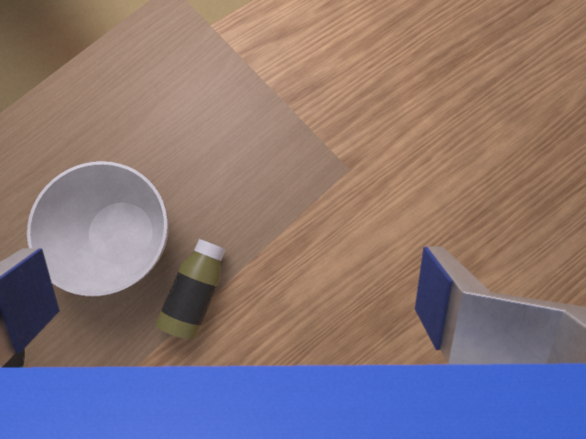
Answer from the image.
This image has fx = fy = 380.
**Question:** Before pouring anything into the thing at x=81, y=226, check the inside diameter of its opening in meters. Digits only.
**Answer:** 0.12

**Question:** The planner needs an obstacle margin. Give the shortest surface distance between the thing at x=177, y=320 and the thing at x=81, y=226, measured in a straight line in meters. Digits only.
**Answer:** 0.02

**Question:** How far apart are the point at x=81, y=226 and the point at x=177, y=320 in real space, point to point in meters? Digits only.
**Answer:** 0.15

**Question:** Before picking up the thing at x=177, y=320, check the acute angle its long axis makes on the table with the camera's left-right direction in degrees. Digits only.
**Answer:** 69

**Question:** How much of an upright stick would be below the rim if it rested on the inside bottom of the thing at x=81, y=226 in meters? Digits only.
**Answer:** 0.05

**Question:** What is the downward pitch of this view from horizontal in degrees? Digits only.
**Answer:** 81

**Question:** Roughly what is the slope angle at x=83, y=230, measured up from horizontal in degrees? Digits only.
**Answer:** 48

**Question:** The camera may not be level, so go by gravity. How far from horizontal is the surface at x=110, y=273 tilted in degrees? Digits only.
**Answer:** 54

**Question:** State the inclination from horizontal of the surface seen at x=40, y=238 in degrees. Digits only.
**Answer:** 76

